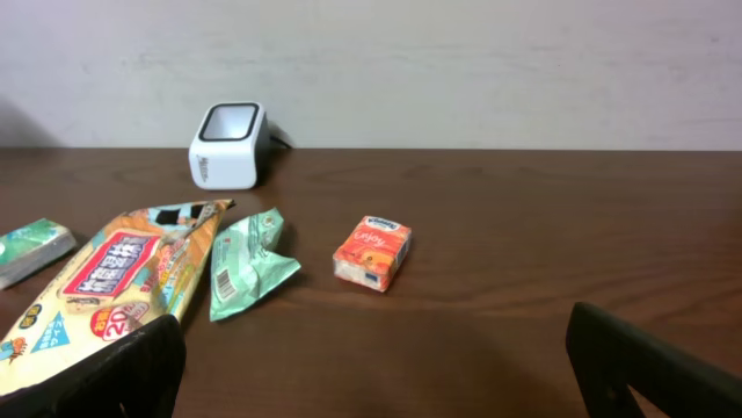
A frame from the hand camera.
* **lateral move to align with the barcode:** left: 11.8 cm
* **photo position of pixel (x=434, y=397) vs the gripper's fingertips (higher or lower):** lower
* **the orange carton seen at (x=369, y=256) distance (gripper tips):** 23.6 cm
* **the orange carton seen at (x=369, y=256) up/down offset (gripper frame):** down: 10.5 cm
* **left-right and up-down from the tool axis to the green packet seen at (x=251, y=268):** left: 9.8 cm, then down: 10.4 cm
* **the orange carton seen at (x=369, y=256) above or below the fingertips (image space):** above
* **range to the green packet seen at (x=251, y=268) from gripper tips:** 23.7 cm
